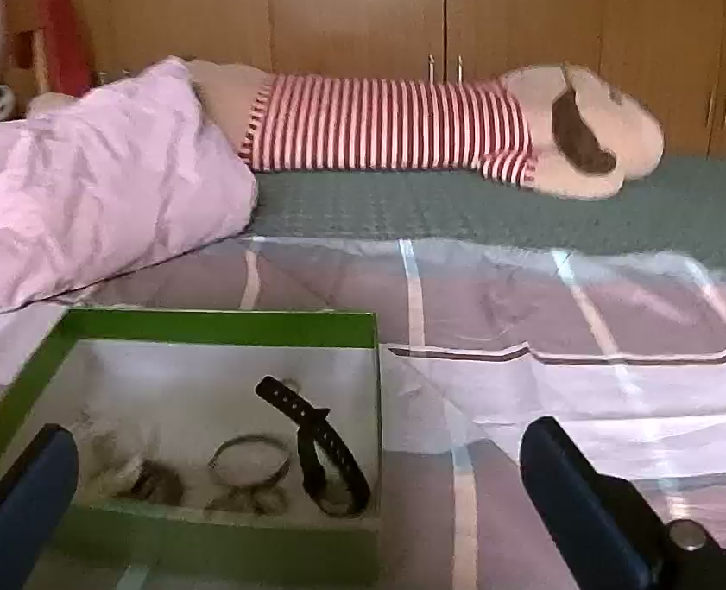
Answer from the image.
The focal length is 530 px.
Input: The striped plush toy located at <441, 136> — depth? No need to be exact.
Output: As far as I can tell, the striped plush toy located at <441, 136> is 36 inches from the camera.
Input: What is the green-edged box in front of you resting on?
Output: It is resting on a checked fabric sheet, on what looks like a bed.
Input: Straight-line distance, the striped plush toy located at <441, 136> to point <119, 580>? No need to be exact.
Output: The straight-line distance between the striped plush toy located at <441, 136> and point <119, 580> is 33 inches.
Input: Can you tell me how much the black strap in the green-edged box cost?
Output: I can't tell what the black strap cost just by looking at it.
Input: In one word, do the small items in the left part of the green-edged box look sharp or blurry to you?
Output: Blurry
